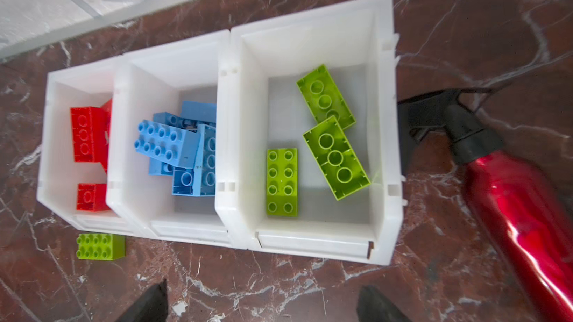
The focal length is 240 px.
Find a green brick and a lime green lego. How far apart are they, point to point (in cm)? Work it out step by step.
Green brick: pixel (327, 142), depth ≈ 21.3 cm
Lime green lego: pixel (282, 157), depth ≈ 24.1 cm
Difference in the image plane ≈ 3.9 cm
Depth difference = 24.1 − 21.3 = 2.8 cm
Distance = √(difference in the image plane² + depth difference²) = √(3.9² + 2.8²) = 4.8 cm
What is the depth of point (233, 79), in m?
0.193
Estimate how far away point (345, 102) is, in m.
0.221
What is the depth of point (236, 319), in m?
0.258
